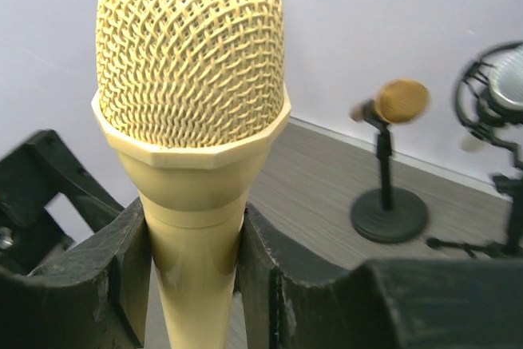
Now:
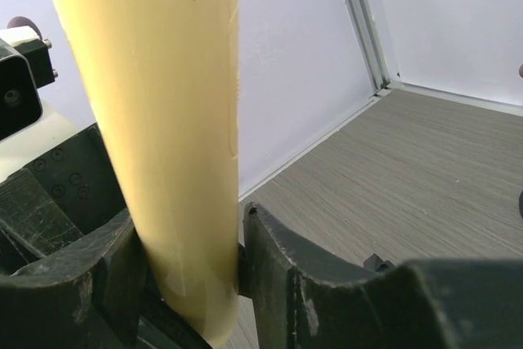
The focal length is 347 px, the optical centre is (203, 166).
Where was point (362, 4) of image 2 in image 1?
hidden
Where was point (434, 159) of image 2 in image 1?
[298, 177]
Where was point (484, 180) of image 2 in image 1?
[329, 194]
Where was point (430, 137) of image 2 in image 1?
[297, 160]
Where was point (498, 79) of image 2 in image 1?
[343, 117]
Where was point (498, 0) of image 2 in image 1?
[339, 58]
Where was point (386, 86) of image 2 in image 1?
hidden
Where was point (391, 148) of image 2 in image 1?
[268, 168]
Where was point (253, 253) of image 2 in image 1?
on the gripper
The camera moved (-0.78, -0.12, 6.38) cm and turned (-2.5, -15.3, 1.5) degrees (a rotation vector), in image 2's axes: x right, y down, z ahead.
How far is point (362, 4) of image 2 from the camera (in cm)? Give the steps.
Same point in image 1: hidden, so can't triangulate
Depth ≈ 70.9 cm
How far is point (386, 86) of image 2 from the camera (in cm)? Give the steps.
Same point in image 1: hidden, so can't triangulate
Depth ≈ 80.2 cm
